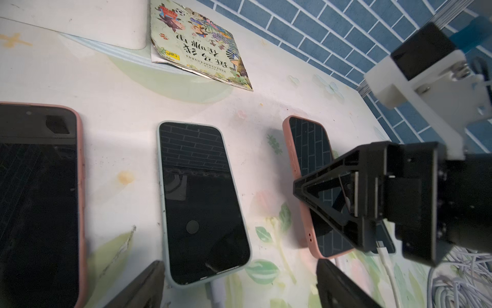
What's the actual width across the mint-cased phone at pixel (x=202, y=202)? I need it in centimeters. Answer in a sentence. The physical width of the mint-cased phone at pixel (x=202, y=202) comes out to 7.3 centimeters.
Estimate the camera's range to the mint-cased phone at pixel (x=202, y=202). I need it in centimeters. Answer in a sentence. The camera is separated from the mint-cased phone at pixel (x=202, y=202) by 16.0 centimeters.
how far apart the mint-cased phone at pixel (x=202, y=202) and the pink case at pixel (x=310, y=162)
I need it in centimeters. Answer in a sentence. The distance separating the mint-cased phone at pixel (x=202, y=202) and the pink case at pixel (x=310, y=162) is roughly 12.6 centimeters.
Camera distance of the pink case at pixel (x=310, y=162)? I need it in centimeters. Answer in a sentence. From the viewpoint of this photo, the pink case at pixel (x=310, y=162) is 19.6 centimeters away.
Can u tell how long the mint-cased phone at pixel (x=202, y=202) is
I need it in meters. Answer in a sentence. Along its longest axis, the mint-cased phone at pixel (x=202, y=202) measures 0.146 meters.
